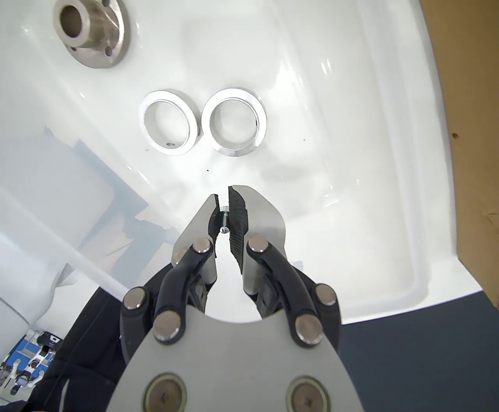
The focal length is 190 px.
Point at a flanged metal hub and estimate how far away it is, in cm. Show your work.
Position in the image: (91, 29)
Endpoints: (57, 34), (130, 34)
Span in the image = 130 - 57 = 73 px
Real span ≈ 4.6 cm
Depth = focal length · real span / span in the image = 190 · 4.6 / 73 = 12.0 cm
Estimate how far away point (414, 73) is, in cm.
11.4
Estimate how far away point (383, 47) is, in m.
0.110
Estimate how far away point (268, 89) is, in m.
0.135
